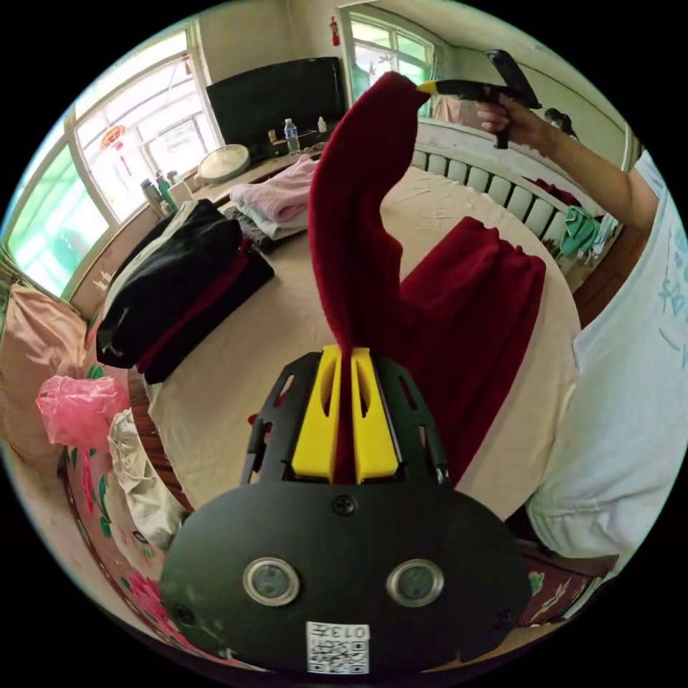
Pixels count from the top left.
How far apart, point to point, are pixel (x=207, y=403) and pixel (x=228, y=273) in centimeters? A rough figure will do. Tell me briefly.
That's roughly 26 centimeters.

Let me know the depth of pixel (x=447, y=349). Answer in centimeters. A rough figure will do. Tell me briefly.
The depth is 28 centimeters.

Compute the depth of pixel (x=310, y=303) in camera coordinates. Answer in centimeters. A rough figure will do. Tell me briefly.
That's 38 centimeters.

What's the distance from my viewpoint to pixel (x=207, y=403) in centimeters? A rough figure will do. Tell me briefly.
Estimated at 31 centimeters.

